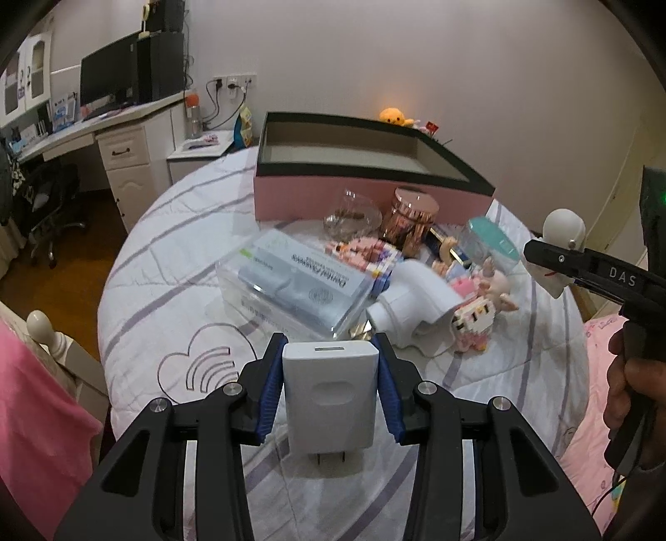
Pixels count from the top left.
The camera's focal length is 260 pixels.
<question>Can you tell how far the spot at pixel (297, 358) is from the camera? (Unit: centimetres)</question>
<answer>Looks like 9 cm.</answer>
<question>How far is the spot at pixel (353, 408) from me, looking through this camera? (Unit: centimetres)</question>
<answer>Roughly 10 cm from the viewpoint.</answer>
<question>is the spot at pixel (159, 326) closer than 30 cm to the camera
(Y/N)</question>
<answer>Y</answer>
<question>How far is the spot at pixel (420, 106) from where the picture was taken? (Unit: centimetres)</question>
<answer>Roughly 117 cm from the viewpoint.</answer>
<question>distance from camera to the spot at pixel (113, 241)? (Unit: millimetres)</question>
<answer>The spot at pixel (113, 241) sits about 1135 mm away.</answer>
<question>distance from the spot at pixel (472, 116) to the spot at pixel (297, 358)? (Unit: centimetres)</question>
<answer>That's roughly 173 cm.</answer>
